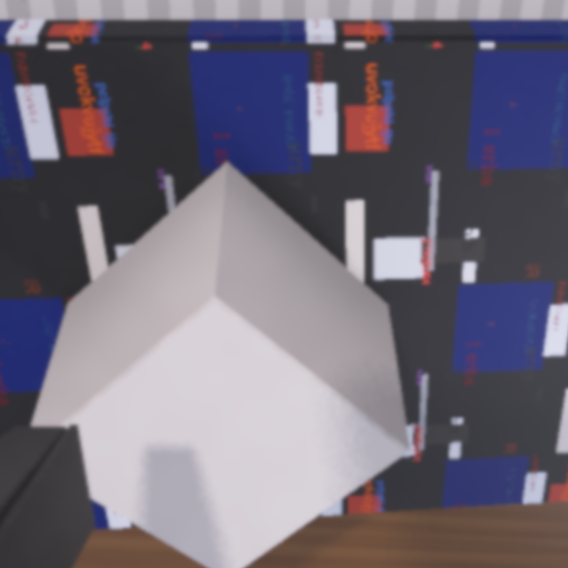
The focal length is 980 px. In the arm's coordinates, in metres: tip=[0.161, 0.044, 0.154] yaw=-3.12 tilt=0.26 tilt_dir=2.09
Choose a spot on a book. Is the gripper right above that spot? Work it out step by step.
Book: pixel (370, 160)
Going straight down, the gripper lands at: (431, 154)
Offset right in the picture: about -0.012 m
Offset up in the picture: about -0.001 m
Picture right, in the arm's axes = (cos(yaw), sin(yaw)) = (cos(-3.12), sin(-3.12)) = (-1.000, -0.022)
Picture up, in the arm's axes = (-sin(yaw), cos(yaw)) = (0.022, -1.000)
Move = offset right * picture right + offset up * picture up = -0.012 * (-1.000, -0.022) + (-0.001) * (0.022, -1.000) = (0.012, 0.001) m
New position = tip + move = (0.161, 0.044) + (0.012, 0.001) = (0.173, 0.045) m
Distance to move = sqrt(0.012^2 + 0.001^2) = 0.012 m
Lined up (within 0.02 m)? 0.012 < 0.02, so yes
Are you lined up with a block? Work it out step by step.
Block: pixel (226, 378)
Going straight down, the gripper lands at: (431, 154)
Offset right in the picture: about -0.039 m
Offset up in the picture: about -0.014 m
Picture right, in the arm's axes = (cos(yaw), sin(yaw)) = (cos(-3.12), sin(-3.12)) = (-1.000, -0.022)
Picture up, in the arm's axes = (-sin(yaw), cos(yaw)) = (0.022, -1.000)
Move = offset right * picture right + offset up * picture up = -0.039 * (-1.000, -0.022) + (-0.014) * (0.022, -1.000) = (0.039, 0.015) m
New position = tip + move = (0.161, 0.044) + (0.039, 0.015) = (0.200, 0.059) m
Distance to move = sqrt(0.039^2 + 0.015^2) = 0.042 m
Lined up (within 0.02 m)? 0.042 >= 0.02, so no
